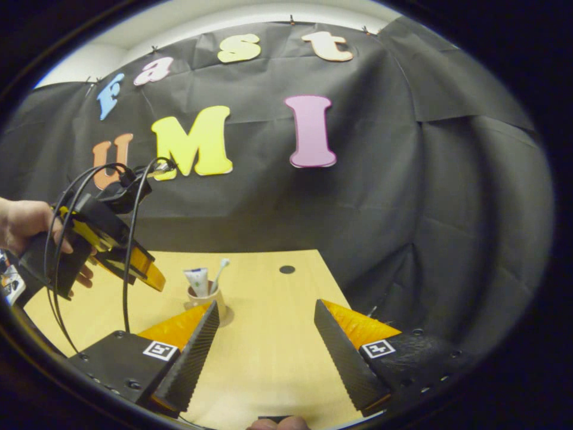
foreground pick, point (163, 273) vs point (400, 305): Point (163, 273).
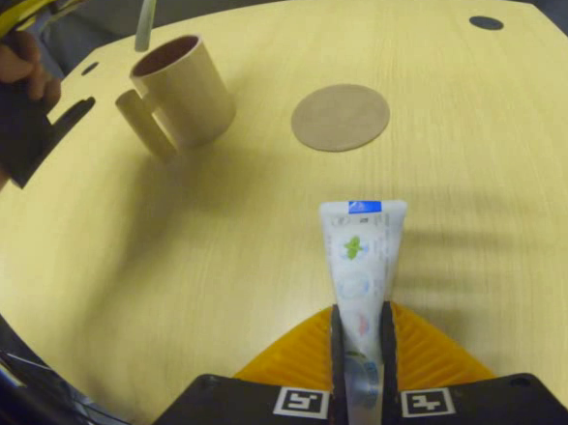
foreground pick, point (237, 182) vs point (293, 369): Point (293, 369).
